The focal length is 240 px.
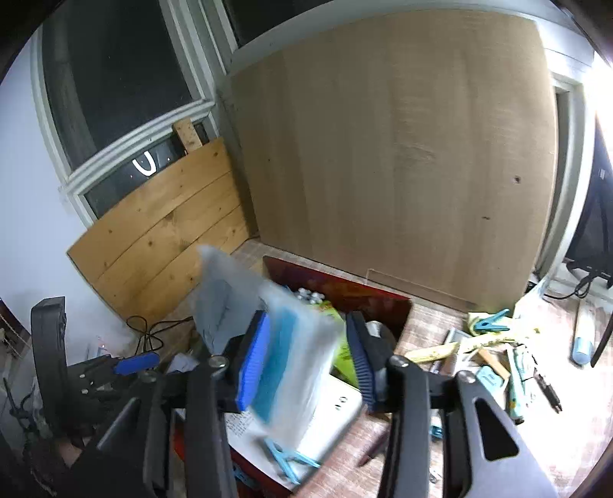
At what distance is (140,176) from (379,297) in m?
0.549

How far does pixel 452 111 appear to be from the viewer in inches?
7.29

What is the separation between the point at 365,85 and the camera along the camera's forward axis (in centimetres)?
23.7

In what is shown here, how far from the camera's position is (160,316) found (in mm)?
466

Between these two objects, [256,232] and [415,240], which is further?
[256,232]

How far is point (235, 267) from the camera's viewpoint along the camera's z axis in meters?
0.166

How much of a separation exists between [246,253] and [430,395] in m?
0.547

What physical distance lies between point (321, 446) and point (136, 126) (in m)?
0.658

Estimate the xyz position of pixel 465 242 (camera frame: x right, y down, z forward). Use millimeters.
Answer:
(195, -16, 244)

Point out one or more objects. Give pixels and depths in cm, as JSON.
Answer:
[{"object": "red container", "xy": [345, 284], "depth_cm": 30.3}, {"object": "blue face-mask packet", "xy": [295, 363], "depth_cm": 11.6}, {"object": "white box", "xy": [337, 414], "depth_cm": 19.2}]

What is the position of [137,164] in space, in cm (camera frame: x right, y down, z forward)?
(-39.2, -21.0, 41.0)

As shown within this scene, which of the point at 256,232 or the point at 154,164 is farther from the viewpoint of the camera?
the point at 256,232

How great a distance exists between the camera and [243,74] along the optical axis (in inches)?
14.19

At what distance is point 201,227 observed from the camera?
0.510 metres

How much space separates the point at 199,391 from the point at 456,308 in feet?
1.109

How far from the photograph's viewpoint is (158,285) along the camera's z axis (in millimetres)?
457

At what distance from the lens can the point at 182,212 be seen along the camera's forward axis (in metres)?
0.468

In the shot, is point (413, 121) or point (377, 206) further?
point (377, 206)
